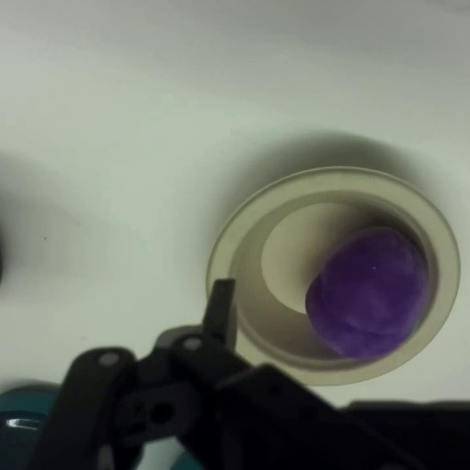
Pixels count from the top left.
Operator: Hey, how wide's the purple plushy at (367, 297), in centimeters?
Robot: I'd put it at 6.5 cm.
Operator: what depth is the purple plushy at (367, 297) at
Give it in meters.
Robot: It's roughly 0.276 m from the lens.
